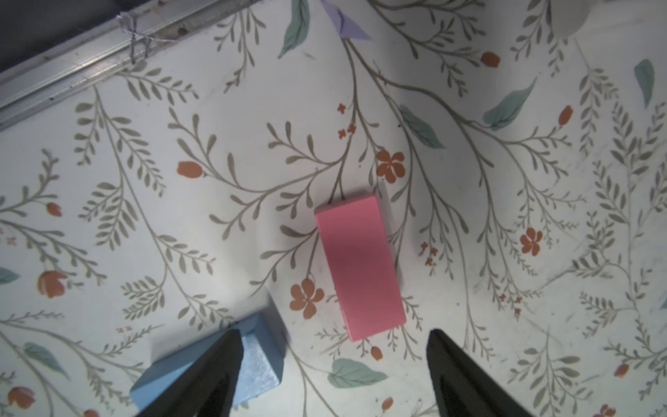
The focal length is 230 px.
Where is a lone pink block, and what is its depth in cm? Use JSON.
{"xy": [359, 267], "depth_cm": 10.5}
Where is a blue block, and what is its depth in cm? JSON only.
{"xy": [260, 357], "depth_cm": 10.5}
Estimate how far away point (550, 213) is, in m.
0.128
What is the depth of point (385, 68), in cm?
11.0
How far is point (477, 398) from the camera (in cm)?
6.3
